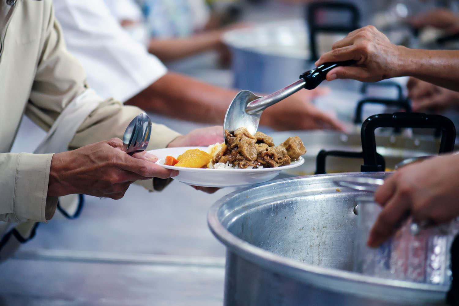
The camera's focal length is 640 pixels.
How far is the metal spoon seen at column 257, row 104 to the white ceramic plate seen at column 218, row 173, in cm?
20.3
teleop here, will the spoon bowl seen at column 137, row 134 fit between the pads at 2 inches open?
yes
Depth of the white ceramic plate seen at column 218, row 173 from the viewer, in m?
0.938
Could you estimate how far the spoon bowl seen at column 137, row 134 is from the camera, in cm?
97.4
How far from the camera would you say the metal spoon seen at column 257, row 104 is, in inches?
43.1
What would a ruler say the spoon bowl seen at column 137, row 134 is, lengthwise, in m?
0.067
